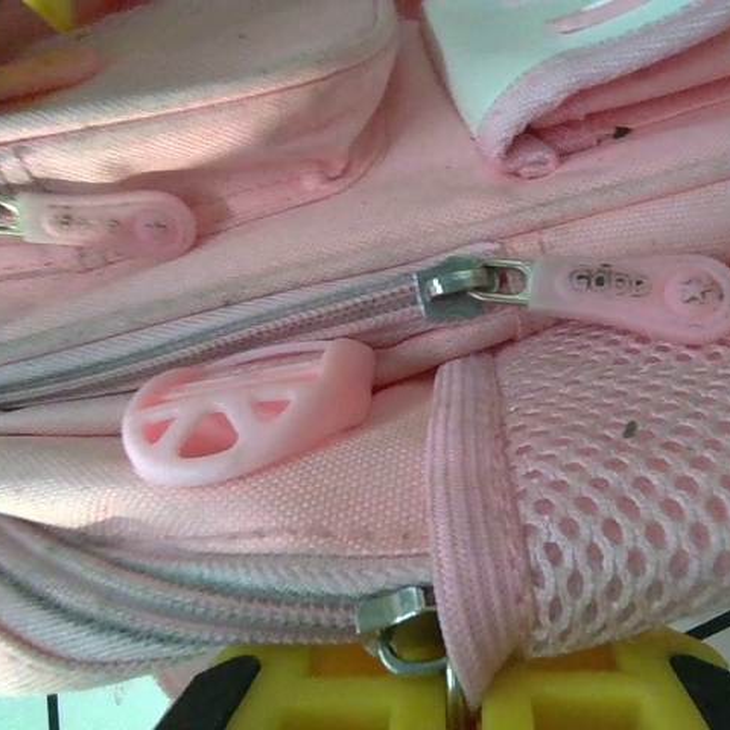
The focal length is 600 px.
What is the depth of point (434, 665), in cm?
6.1
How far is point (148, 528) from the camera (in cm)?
7.8
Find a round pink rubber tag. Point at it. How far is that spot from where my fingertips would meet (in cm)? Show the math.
Where the fingertips would meet: at (458, 593), depth: about 9.3 cm
Round pink rubber tag: at (248, 411), depth: about 8.4 cm
Forward = object depth - fingertip depth = 8.4 - 9.3 = -0.9 cm
Right of the fingertips: about -3.0 cm
Down from the fingertips: about -2.9 cm
Distance = sqrt(forward^2 + right^2 + down^2) = sqrt((-0.9)^2 + (-3.0)^2 + (-2.9)^2) = 4.3 cm
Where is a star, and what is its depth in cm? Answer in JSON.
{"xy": [700, 292], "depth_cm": 8.9}
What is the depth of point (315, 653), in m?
0.067
